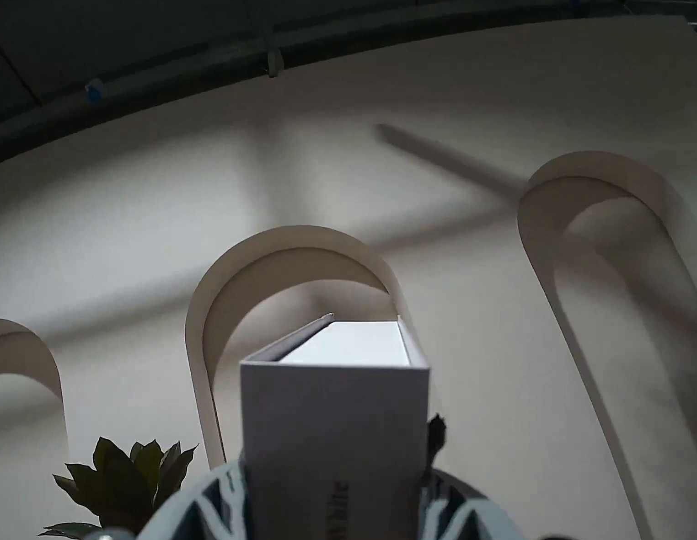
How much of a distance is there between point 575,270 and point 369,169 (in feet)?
3.107

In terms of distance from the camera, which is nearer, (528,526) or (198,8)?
(528,526)

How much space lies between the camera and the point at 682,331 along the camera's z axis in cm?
171.3

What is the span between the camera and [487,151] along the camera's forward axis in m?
1.860

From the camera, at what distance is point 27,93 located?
11.409ft

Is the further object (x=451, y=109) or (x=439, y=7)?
(x=439, y=7)

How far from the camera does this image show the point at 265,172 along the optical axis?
183.8cm

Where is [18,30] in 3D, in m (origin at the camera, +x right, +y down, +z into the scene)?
(-2.437, -1.870, 3.002)

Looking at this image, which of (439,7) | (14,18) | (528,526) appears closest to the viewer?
(528,526)

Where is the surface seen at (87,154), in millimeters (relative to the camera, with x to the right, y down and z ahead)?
(-1150, -536, 1918)

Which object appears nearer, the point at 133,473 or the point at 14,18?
the point at 133,473

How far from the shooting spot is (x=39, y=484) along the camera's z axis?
1478mm

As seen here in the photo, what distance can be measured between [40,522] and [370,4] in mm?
4288

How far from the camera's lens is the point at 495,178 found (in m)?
1.803

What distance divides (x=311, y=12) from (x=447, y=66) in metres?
2.241

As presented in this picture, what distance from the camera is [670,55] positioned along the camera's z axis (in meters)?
2.148

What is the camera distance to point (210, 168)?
1.856 m

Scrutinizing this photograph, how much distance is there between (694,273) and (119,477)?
2.268 metres

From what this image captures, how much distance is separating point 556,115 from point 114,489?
2159 millimetres

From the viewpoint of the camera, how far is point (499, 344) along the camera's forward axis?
4.950 ft

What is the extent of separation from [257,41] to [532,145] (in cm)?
131.4

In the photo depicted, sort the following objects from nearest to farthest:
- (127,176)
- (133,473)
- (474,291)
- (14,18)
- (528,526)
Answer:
(133,473), (528,526), (474,291), (127,176), (14,18)

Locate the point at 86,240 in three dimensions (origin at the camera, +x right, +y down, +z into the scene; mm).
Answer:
(-1049, -140, 1728)
